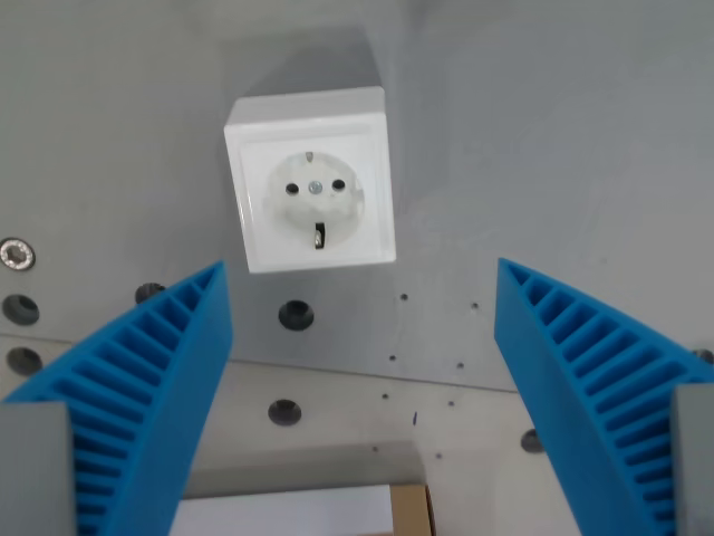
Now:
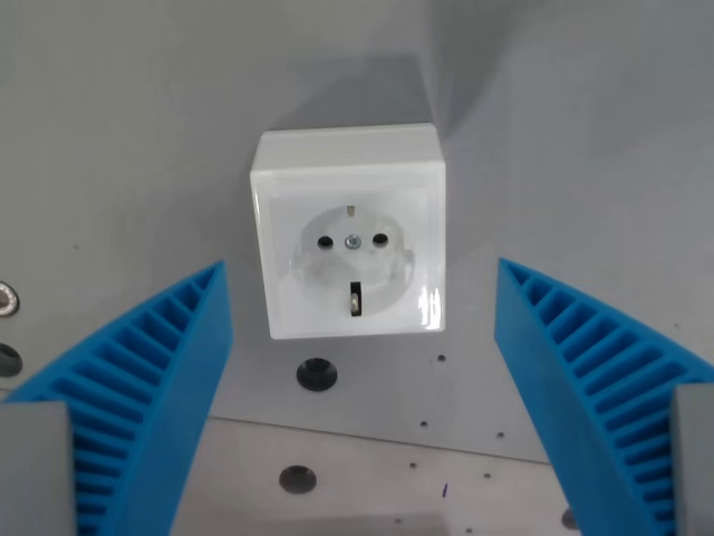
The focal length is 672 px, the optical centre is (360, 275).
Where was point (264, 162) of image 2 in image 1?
[236, 118]
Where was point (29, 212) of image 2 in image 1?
[41, 177]
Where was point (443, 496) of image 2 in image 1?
[413, 424]
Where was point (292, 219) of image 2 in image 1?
[261, 166]
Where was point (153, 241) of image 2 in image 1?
[148, 199]
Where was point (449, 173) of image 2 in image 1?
[399, 130]
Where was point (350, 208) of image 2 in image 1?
[309, 154]
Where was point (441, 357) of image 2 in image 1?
[403, 296]
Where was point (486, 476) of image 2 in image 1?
[450, 404]
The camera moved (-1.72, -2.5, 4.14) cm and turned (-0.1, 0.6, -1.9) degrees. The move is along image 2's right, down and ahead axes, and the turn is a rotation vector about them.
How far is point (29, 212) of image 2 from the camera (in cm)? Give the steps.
In image 1: (41, 177)
Lens distortion: small
Corrected for the turn = (41, 177) rotated by (0.1, -0.6, 1.9) degrees = (36, 165)
Disparity in y = 165 - 212 = -47 px
Pixels from centre = 165 - 275 = -110 px
Depth = (focal length * move down - pixels from centre * move ahead) / disparity = (672 * (-2.5) - (-110) * 4.14) / (-47) = (-1680 - (-455.4)) / (-47) = -1224.6 / (-47) = 26.1 cm
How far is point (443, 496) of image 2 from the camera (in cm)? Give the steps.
In image 1: (413, 424)
Lens distortion: small
Corrected for the turn = (413, 424) rotated by (0.1, -0.6, 1.9) degrees = (401, 424)
Disparity in y = 424 - 496 = -72 px
Pixels from centre = 424 - 275 = 149 px
Depth = (focal length * move down - pixels from centre * move ahead) / disparity = (672 * (-2.5) - 149 * 4.14) / (-72) = (-1680 - 616.86) / (-72) = -2296.86 / (-72) = 31.9 cm
